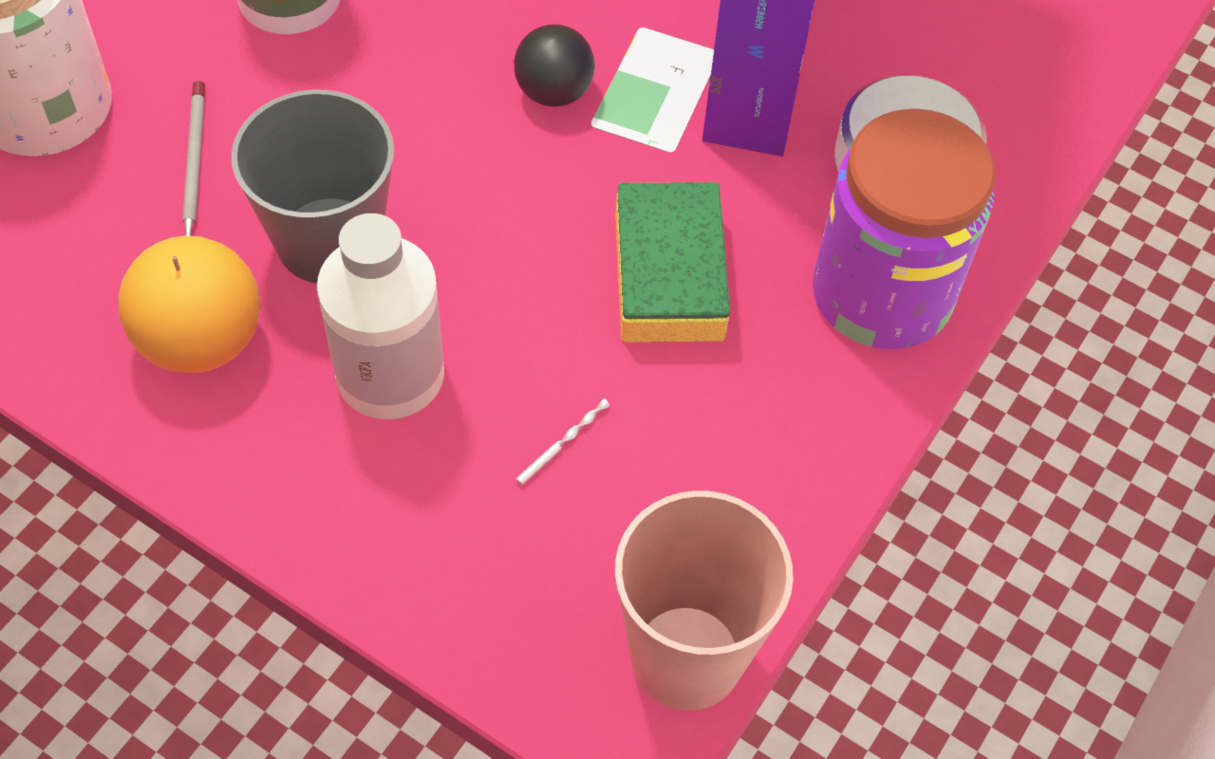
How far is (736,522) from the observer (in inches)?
30.87

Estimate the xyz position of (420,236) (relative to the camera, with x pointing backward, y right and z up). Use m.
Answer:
(-0.973, -0.108, 0.082)

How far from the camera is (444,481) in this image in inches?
35.15

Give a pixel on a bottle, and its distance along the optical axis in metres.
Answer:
(382, 320), 0.833 metres

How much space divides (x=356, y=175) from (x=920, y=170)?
1.046ft

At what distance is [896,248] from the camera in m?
0.857

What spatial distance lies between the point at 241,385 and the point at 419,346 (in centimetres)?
11.9

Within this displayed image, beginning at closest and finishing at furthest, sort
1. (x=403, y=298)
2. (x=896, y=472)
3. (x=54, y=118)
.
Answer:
(x=403, y=298)
(x=896, y=472)
(x=54, y=118)

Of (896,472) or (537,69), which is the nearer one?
(896,472)

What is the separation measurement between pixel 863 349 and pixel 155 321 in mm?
384

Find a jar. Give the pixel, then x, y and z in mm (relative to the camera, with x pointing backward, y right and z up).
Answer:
(903, 228), at (-848, 148, 76)

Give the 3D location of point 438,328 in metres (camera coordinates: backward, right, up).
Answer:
(-0.879, -0.088, 0.026)

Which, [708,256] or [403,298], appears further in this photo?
[708,256]

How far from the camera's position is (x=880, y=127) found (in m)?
0.870

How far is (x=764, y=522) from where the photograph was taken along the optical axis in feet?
2.523

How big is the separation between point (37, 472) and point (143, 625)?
216 mm

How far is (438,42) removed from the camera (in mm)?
1048

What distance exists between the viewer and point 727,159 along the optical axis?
1.009 metres

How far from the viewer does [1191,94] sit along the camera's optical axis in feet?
6.831
